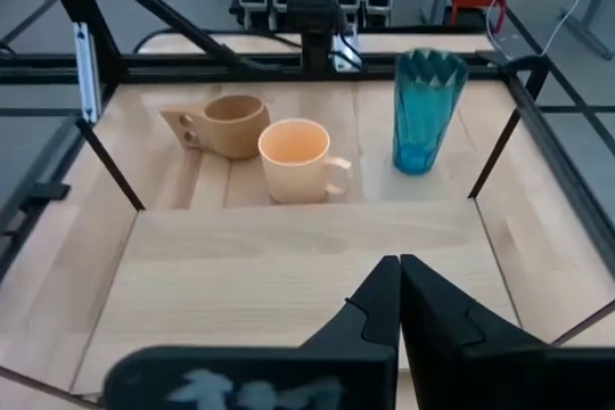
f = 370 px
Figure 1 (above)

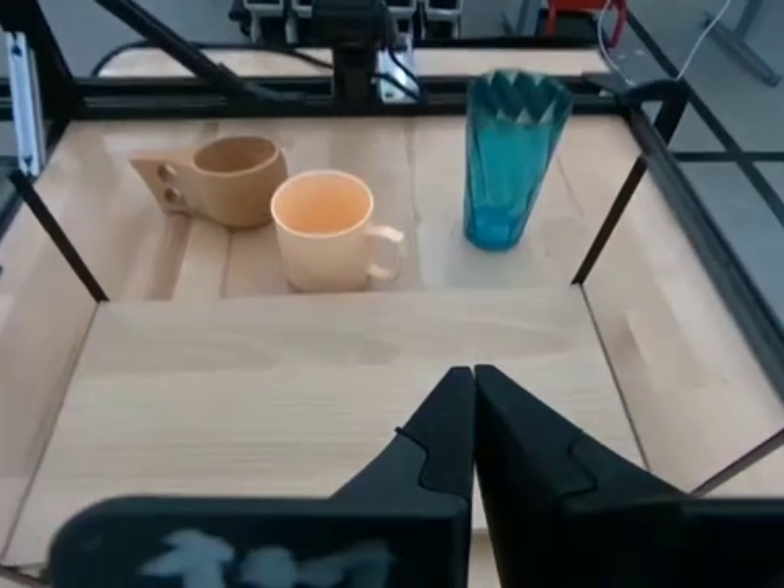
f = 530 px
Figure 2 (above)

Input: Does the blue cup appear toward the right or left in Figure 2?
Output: right
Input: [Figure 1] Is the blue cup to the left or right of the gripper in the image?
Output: right
